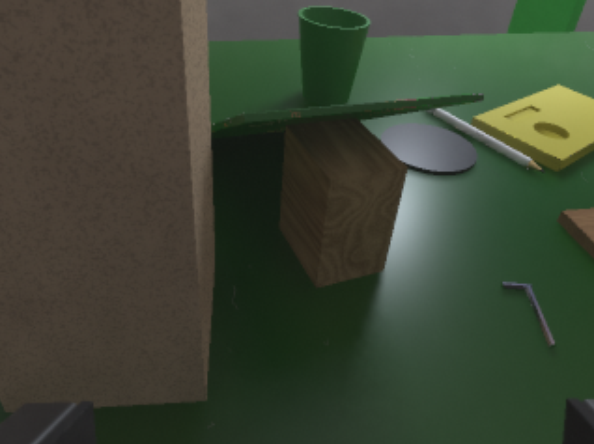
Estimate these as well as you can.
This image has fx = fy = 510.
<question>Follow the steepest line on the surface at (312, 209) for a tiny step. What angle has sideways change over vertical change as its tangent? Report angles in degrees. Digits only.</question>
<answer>0</answer>
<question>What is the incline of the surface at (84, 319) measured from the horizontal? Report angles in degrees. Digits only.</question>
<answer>90</answer>
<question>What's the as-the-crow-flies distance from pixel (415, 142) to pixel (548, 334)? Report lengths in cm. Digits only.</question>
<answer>22.3</answer>
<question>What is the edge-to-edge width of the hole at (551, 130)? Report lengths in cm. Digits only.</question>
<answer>3.5</answer>
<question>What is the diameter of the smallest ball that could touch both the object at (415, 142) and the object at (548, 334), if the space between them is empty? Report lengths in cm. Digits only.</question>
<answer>13.0</answer>
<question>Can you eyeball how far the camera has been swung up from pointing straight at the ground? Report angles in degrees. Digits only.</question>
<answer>53</answer>
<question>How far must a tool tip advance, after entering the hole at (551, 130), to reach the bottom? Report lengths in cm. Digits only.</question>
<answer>0.8</answer>
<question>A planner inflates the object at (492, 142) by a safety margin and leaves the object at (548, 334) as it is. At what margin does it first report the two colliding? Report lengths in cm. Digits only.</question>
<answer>15.6</answer>
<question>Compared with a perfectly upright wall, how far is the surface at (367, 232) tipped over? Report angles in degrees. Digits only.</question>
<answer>0</answer>
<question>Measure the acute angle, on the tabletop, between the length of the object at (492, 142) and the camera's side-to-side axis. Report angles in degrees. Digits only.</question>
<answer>55</answer>
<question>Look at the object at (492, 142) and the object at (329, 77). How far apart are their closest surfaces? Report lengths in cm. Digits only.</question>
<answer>7.6</answer>
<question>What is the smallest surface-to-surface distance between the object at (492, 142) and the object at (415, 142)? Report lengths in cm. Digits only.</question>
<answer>1.3</answer>
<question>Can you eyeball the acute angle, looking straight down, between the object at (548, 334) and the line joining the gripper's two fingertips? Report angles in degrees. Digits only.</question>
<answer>90</answer>
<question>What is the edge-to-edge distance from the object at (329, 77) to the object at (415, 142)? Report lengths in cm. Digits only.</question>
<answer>6.3</answer>
